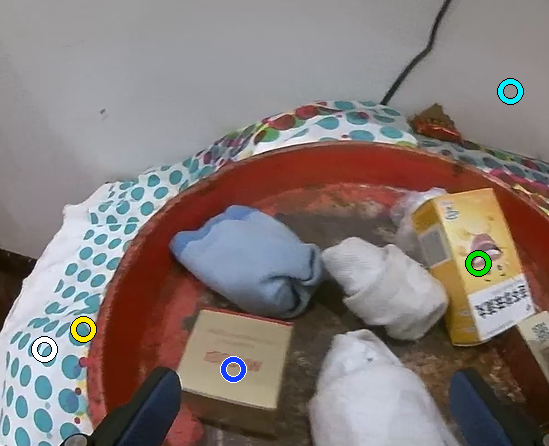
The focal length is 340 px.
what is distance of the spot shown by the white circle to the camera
0.287 m

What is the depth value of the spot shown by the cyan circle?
0.321 m

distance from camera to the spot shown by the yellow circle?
0.299 m

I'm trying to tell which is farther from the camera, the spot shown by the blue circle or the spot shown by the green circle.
The spot shown by the green circle

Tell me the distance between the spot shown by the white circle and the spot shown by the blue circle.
0.287 m

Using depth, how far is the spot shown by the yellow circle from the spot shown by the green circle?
0.348 m

